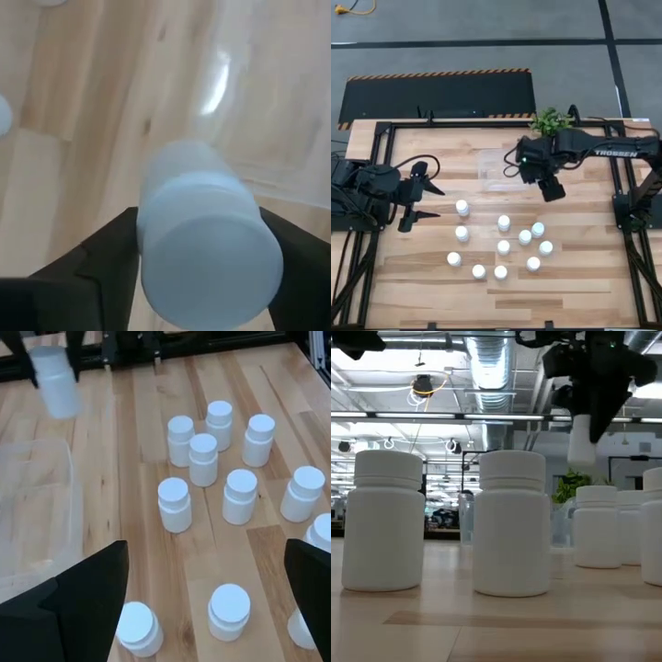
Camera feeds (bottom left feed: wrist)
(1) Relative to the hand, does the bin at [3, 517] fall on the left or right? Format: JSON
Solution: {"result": "left"}
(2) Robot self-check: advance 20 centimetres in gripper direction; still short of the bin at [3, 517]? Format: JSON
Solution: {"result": true}
